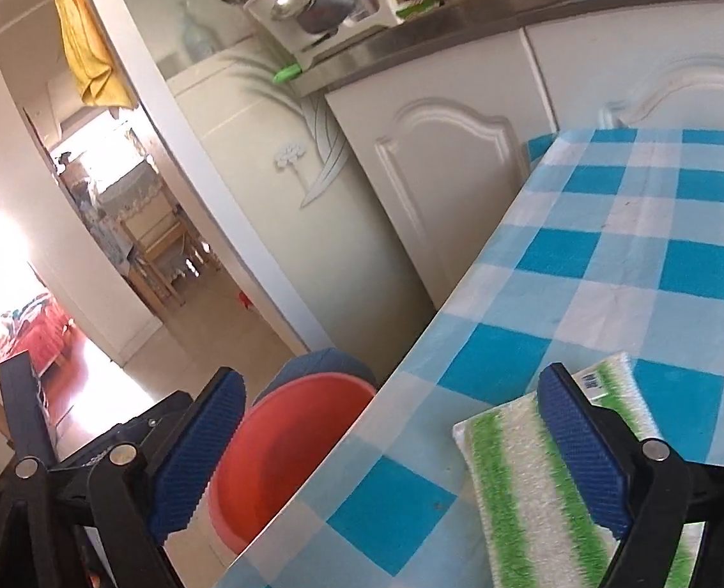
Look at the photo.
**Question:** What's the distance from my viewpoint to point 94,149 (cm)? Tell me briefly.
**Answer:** Point 94,149 has a depth from the camera of 261.2 centimetres.

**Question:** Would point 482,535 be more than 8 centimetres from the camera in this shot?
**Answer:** yep

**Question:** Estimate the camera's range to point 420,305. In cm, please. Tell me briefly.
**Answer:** Seen from the camera, point 420,305 lies at a depth of 102.9 centimetres.

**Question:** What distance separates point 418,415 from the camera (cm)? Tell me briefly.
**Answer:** Point 418,415 has a depth from the camera of 23.5 centimetres.

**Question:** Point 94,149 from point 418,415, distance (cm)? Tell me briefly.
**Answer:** The segment joining point 94,149 and point 418,415 has a length of 355.9 centimetres.

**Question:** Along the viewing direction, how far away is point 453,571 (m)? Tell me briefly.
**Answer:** Looking through the camera, point 453,571 is about 0.151 metres away.

